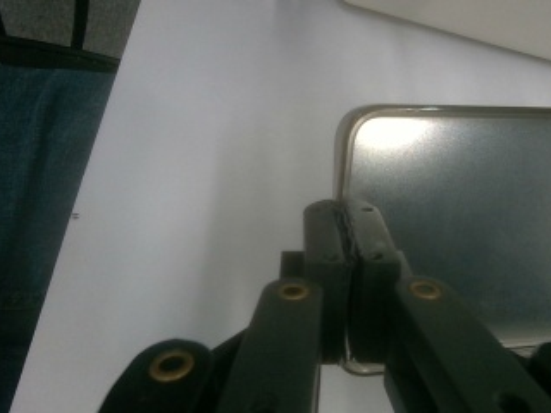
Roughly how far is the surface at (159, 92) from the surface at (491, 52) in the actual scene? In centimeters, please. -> 25.0 cm
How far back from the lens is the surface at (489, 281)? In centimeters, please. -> 10.1 cm
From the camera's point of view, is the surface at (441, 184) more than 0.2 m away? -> no
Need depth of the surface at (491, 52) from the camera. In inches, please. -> 11.0 in
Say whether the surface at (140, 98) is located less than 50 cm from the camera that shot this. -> yes
